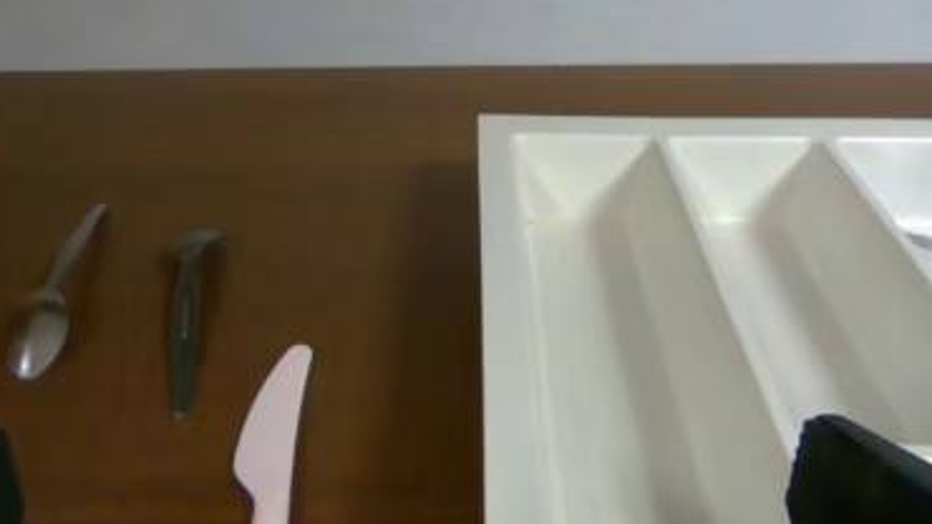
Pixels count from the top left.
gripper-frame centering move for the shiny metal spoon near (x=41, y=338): Left 16 centimetres, then down 15 centimetres
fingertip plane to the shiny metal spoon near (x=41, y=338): 22 centimetres
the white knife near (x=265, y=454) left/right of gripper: Left
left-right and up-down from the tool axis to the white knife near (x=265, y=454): Left 5 centimetres, then down 16 centimetres
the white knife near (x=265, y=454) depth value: 31 centimetres
